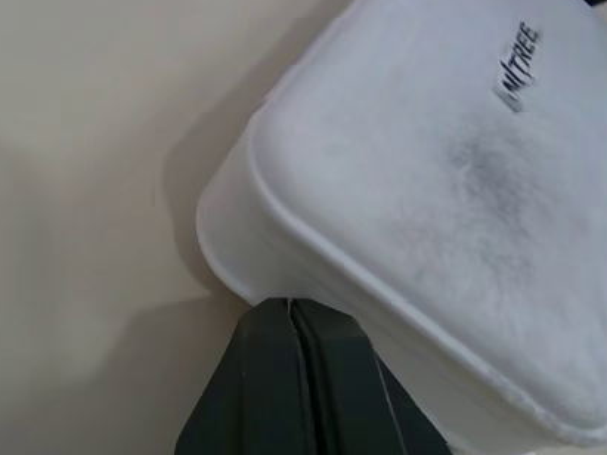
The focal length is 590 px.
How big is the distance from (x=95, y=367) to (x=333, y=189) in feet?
0.161

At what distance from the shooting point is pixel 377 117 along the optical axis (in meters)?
0.109

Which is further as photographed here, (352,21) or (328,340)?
(352,21)

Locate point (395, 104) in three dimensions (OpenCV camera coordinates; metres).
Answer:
(0.017, -0.023, 0.115)

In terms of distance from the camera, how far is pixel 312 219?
0.292ft

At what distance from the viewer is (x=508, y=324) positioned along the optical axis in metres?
0.096

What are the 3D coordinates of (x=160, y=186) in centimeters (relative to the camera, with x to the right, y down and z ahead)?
(-2.9, -0.8, 11.9)

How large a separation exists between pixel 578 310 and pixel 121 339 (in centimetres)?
8.1

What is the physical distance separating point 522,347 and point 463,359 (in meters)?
0.011

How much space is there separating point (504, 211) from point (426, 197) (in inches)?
0.74

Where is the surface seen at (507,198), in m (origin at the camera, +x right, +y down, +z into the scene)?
(0.039, -0.005, 0.115)

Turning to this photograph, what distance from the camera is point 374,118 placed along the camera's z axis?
0.356 feet

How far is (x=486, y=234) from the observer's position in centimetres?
10.6

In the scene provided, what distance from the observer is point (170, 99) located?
0.133 m

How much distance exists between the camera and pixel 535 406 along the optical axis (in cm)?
9.4

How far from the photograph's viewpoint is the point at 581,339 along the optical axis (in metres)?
0.103

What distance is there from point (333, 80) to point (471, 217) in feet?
0.115

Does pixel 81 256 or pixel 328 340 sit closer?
pixel 328 340

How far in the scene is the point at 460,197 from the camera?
108mm

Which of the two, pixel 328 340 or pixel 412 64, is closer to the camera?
pixel 328 340

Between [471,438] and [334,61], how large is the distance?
74 mm
